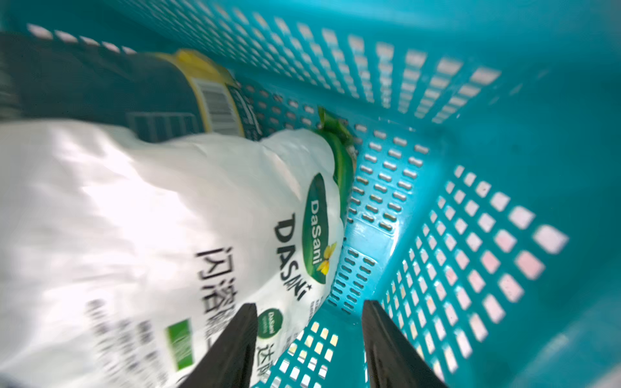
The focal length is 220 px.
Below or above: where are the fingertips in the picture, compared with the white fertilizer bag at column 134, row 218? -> Below.
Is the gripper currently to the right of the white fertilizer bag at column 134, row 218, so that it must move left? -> Yes.
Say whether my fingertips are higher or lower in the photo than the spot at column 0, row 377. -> Higher.
